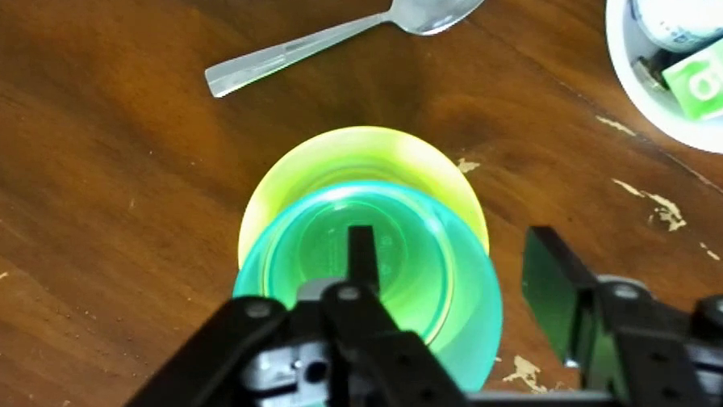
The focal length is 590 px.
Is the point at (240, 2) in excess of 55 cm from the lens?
No
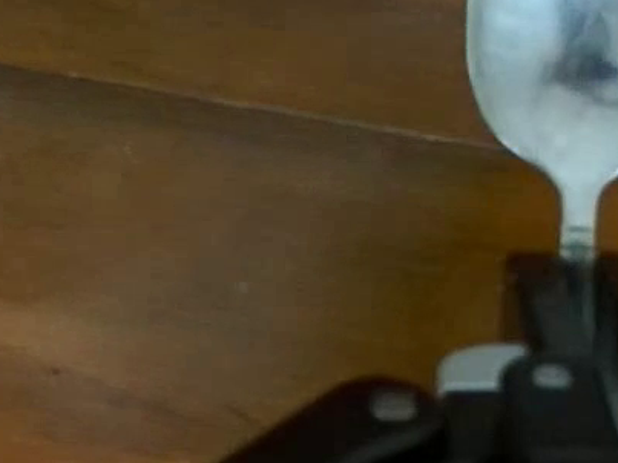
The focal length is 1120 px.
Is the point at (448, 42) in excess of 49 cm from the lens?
No
